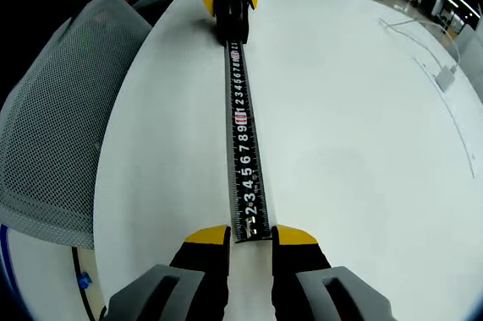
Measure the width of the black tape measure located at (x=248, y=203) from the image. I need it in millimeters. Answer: 26 millimeters
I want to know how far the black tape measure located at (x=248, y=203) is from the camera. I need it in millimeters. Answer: 127 millimeters
